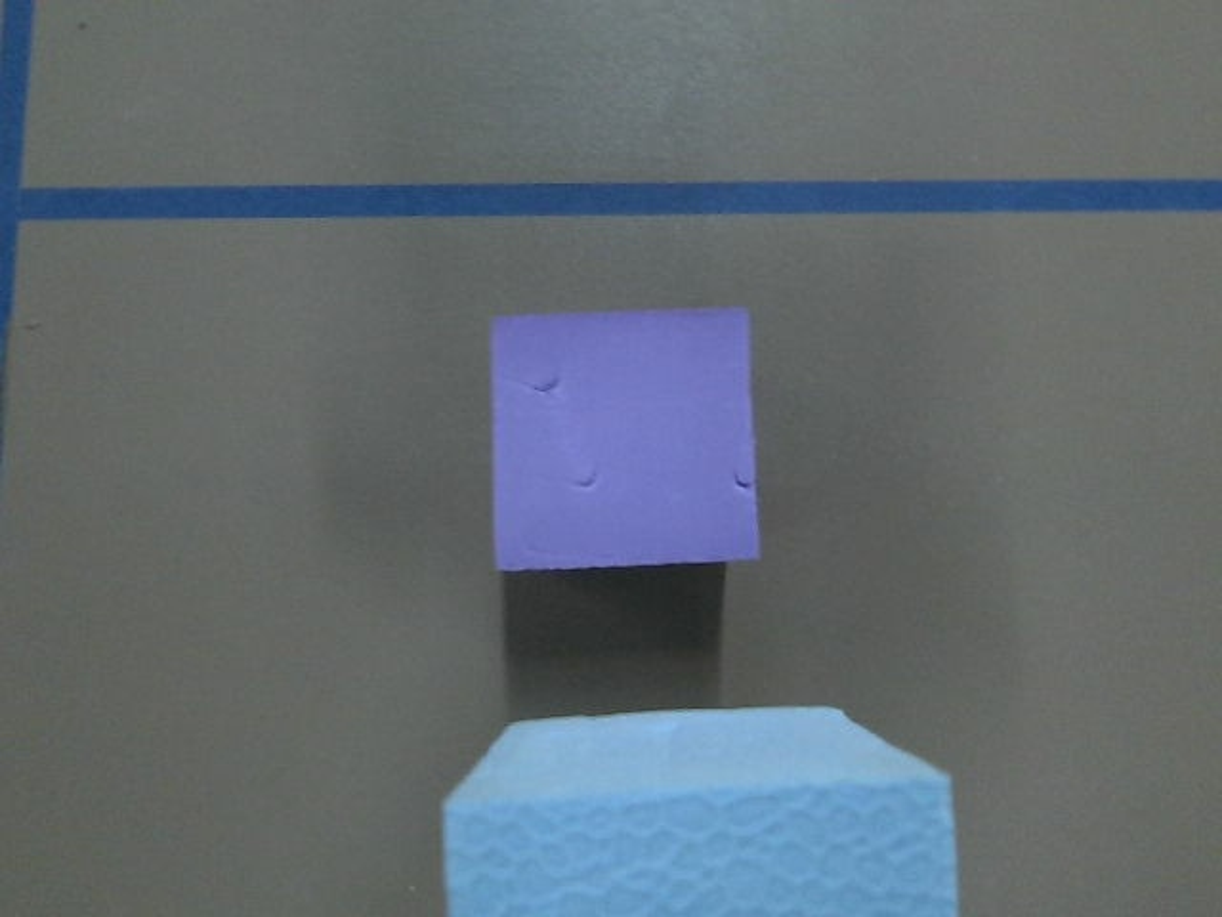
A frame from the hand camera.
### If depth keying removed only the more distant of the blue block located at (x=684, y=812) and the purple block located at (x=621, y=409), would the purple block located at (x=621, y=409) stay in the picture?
no

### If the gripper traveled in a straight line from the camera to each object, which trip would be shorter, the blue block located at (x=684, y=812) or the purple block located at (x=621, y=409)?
the blue block

